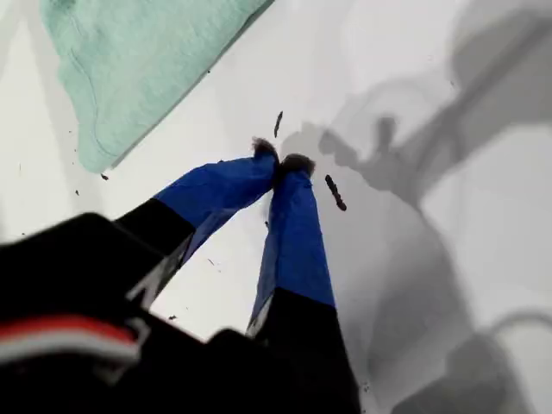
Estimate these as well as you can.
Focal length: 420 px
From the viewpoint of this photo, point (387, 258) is 15.2cm away.
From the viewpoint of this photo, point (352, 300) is 16.4cm away.
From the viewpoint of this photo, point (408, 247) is 14.7cm away.
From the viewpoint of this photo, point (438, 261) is 14.2cm away.
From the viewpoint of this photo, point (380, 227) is 15.1cm away.
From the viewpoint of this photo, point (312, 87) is 15.4cm away.
